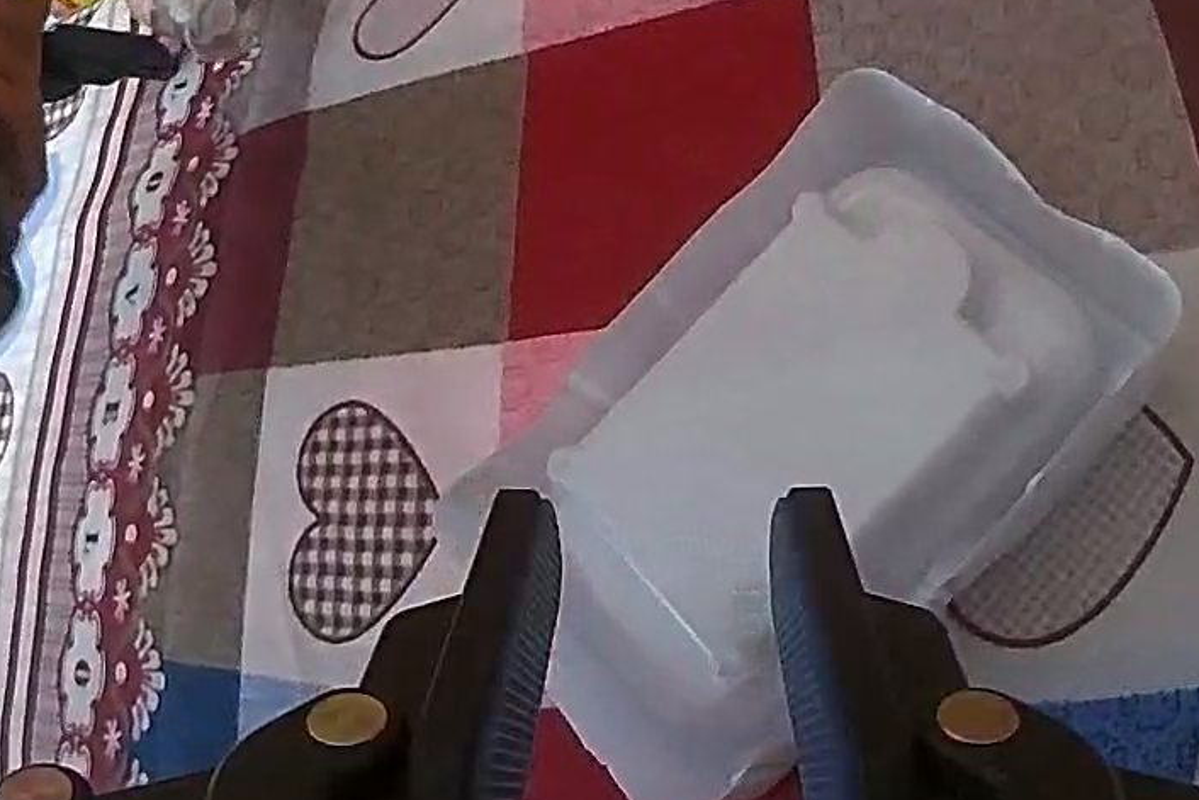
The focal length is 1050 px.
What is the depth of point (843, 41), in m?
0.222
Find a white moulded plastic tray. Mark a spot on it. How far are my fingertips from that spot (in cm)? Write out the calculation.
Where the fingertips would meet: pixel (682, 539), depth ≈ 12.9 cm
White moulded plastic tray: pixel (890, 326), depth ≈ 16.1 cm
Ahead = object depth - fingertip depth = 16.1 - 12.9 = 3.2 cm
Right of the fingertips ≈ 3.3 cm
Down from the fingertips ≈ -2.5 cm
Distance = √(ahead² + right² + down²) = √(3.2² + 3.3² + (-2.5)²) = 5.2 cm
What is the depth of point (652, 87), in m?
0.239
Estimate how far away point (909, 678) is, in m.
0.087
